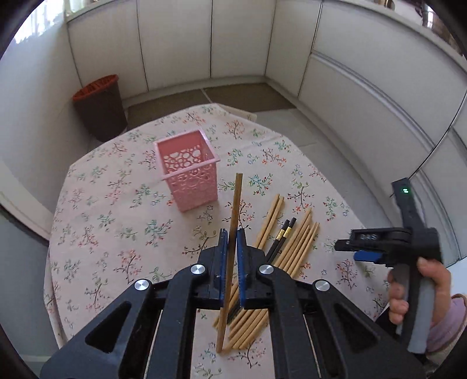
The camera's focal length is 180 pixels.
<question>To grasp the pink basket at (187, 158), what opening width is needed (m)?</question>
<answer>It measures about 0.072 metres.</answer>
